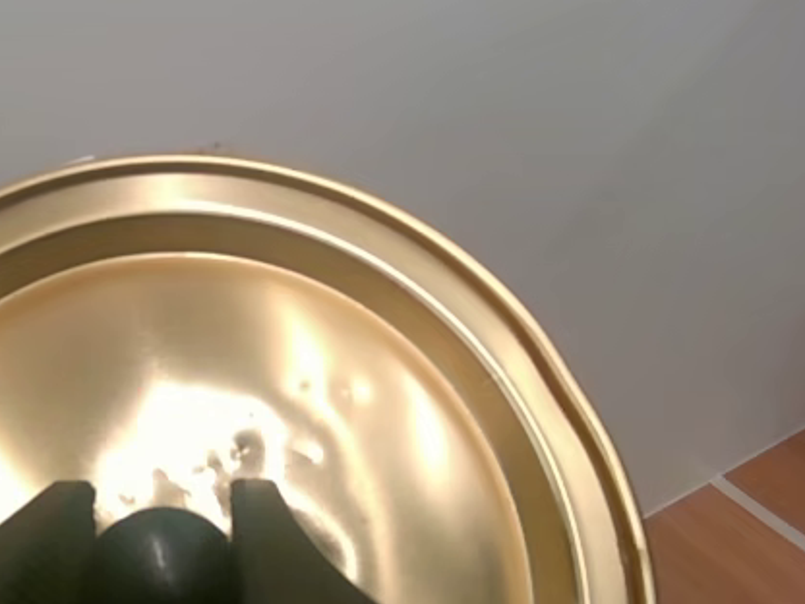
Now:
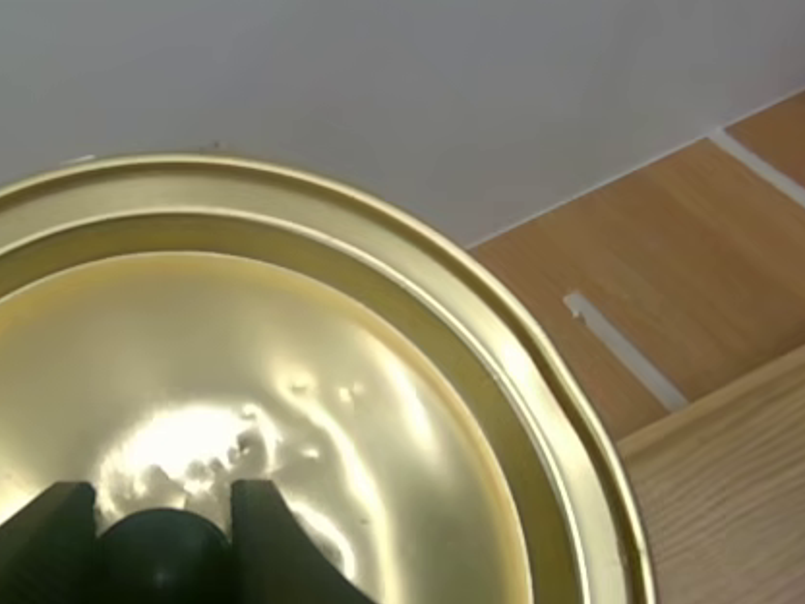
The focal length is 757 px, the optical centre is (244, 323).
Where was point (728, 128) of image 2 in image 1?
[728, 474]
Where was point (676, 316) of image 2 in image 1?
out of view
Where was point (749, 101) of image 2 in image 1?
[740, 453]
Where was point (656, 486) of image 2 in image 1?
out of view
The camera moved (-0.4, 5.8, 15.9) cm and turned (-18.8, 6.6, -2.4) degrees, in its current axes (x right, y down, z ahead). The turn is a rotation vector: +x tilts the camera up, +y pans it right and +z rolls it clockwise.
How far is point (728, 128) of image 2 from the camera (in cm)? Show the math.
Same point in image 1: (728, 474)
Lens distortion: small
With the camera's turn undone = (728, 474) rotated by (18.8, -6.6, 2.4) degrees = (606, 238)
Disparity in x = 606 - 728 = -122 px
Pixels from centre = 606 - 244 = 362 px
Depth = (focal length * move right - pixels from centre * move ahead) / disparity = (757 * (-0.4) - 362 * 15.9) / (-122) = (-302.8 - 5755.8) / (-122) = -6058.6 / (-122) = 49.7 cm
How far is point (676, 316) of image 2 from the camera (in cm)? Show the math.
Same point in image 1: out of view, so can't triangulate
Depth ≈ 41.5 cm
